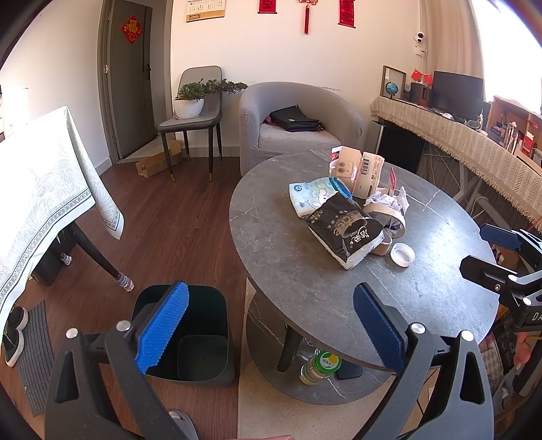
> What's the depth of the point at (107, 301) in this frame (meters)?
0.630 m
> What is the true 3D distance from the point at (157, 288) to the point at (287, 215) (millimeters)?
371 mm
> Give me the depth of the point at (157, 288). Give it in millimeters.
427 mm
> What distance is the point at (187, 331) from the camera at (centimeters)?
57.2 cm
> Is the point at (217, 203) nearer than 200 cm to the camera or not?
yes
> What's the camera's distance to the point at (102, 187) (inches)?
17.3 in
